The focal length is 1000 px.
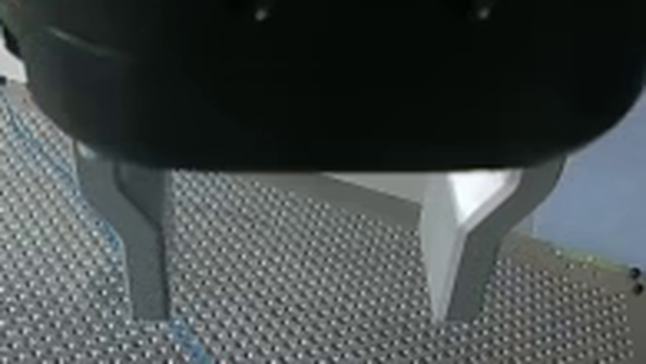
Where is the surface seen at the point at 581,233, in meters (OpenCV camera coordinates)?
(0.299, 0.061, 1.207)

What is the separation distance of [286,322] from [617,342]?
0.336 metres

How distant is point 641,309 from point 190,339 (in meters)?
0.492

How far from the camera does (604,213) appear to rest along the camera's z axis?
1.238 m

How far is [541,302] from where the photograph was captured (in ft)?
3.384

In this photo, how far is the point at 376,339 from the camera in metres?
0.908

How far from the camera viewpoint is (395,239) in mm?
1063

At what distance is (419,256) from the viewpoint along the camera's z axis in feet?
3.441

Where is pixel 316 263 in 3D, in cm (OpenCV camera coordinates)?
(-0.6, 8.0, 98.9)

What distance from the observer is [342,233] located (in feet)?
3.444

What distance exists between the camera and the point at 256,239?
99.7 cm

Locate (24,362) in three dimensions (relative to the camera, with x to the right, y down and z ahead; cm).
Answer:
(-23.4, 14.2, 76.7)

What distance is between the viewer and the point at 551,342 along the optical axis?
0.975 metres

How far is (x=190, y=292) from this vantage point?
35.28 inches
